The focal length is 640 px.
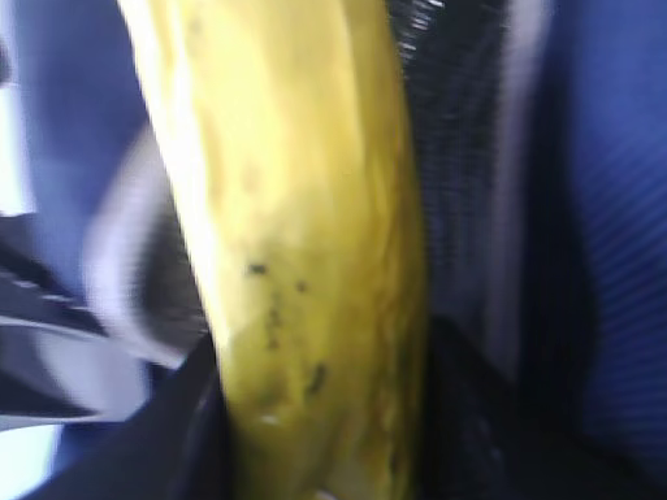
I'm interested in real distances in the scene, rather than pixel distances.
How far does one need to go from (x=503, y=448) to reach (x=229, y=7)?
0.193 feet

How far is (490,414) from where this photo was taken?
8.3 cm

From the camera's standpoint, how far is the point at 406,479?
0.09 meters

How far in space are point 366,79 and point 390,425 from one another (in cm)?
4.5

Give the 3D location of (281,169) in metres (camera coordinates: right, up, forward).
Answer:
(-0.006, 0.009, 0.073)

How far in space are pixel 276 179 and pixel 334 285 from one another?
0.048ft

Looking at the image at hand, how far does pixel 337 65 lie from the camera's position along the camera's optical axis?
0.07 m

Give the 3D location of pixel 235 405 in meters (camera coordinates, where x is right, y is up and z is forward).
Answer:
(-0.013, -0.021, 0.086)

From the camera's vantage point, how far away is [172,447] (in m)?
0.08

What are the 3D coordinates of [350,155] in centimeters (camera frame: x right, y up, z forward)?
(0.2, 1.1, 7.3)

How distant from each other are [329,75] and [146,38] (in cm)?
2.1

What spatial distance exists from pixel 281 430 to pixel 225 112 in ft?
0.14

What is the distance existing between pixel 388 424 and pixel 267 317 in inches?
0.86

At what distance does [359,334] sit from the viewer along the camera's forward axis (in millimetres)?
80

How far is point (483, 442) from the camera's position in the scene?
77mm

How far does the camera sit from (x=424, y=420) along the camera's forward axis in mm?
103

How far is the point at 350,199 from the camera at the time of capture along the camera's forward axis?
74 mm

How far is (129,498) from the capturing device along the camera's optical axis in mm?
66
